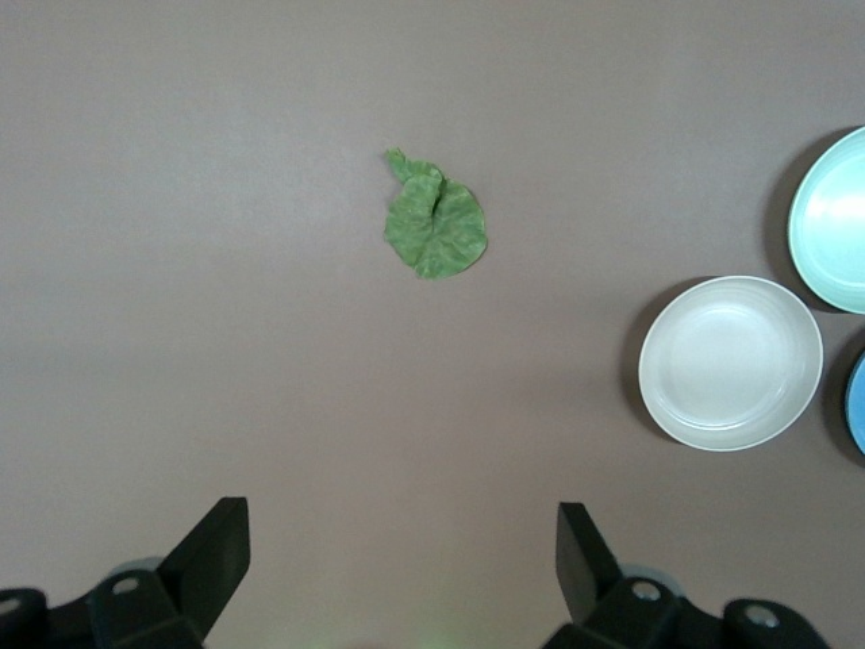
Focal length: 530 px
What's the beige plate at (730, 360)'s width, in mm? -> 199 mm
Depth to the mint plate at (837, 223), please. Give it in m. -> 0.551 m
